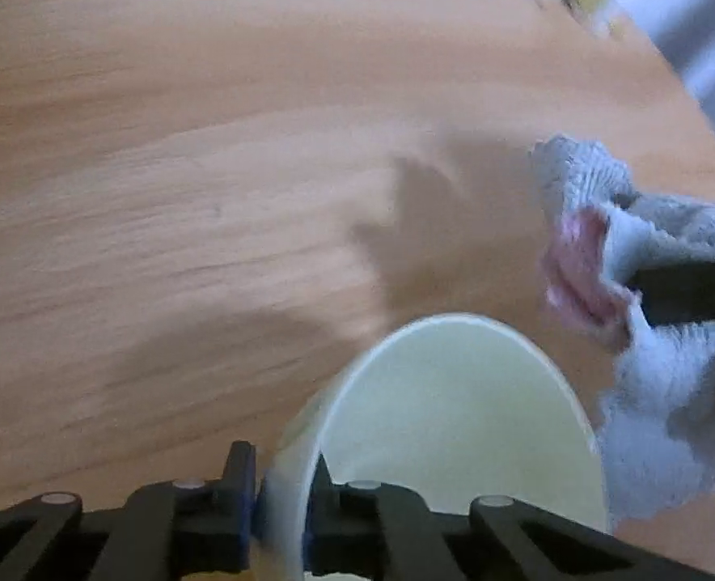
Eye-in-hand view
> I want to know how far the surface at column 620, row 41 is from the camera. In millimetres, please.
491 mm
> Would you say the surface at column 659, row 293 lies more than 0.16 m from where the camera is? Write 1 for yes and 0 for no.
1
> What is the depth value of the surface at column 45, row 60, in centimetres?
22.9 cm
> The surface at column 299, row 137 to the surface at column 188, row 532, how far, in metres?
0.212 m
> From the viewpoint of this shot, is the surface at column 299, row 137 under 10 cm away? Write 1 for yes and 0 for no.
0
